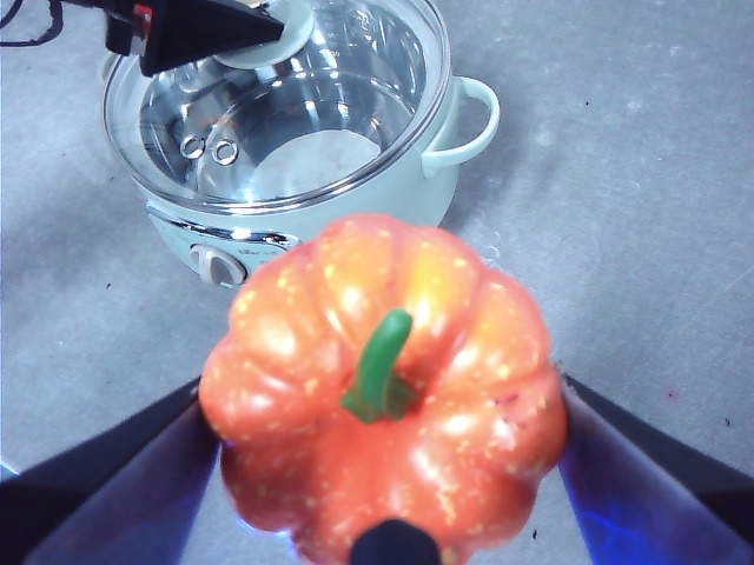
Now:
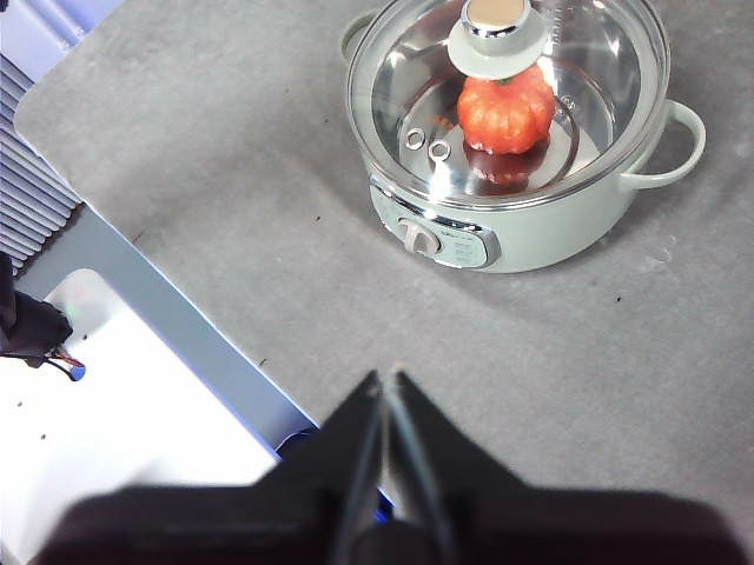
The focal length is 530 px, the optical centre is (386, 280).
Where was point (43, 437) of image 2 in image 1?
out of view
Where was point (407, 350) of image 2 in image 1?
hidden
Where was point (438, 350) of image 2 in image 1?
hidden
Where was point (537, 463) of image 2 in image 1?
hidden
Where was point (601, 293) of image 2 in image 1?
hidden
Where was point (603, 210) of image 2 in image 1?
[413, 206]
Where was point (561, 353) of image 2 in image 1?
hidden
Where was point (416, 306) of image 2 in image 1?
hidden
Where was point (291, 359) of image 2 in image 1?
hidden
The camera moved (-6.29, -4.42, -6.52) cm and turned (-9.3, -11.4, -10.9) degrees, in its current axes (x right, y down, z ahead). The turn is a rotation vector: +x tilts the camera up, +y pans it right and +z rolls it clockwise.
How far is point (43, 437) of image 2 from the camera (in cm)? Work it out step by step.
In image 1: out of view, so can't triangulate
Depth ≈ 52.4 cm
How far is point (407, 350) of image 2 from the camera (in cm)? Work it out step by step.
In image 1: hidden, so can't triangulate
Depth ≈ 48.5 cm
